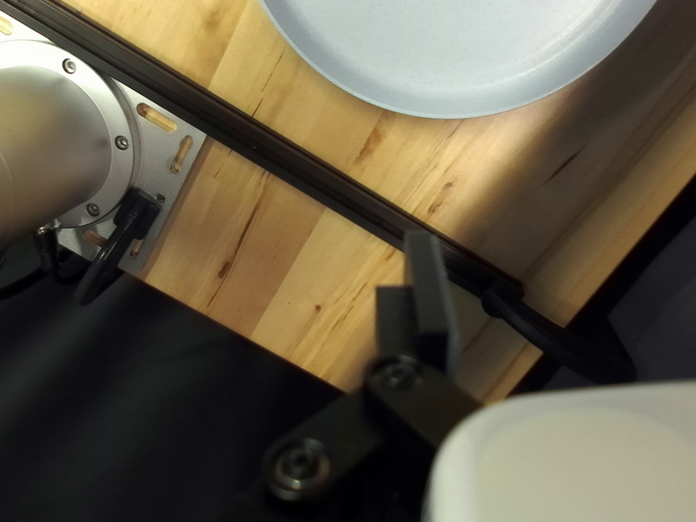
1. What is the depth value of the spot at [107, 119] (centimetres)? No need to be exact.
Roughly 41 cm.
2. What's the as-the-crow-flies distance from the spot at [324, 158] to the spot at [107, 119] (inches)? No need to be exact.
Roughly 6 in.
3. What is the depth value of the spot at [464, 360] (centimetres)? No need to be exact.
Roughly 45 cm.
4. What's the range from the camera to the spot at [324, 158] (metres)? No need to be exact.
Roughly 0.41 m.
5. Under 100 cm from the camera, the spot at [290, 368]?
Yes.
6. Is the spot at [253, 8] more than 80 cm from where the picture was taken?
No.
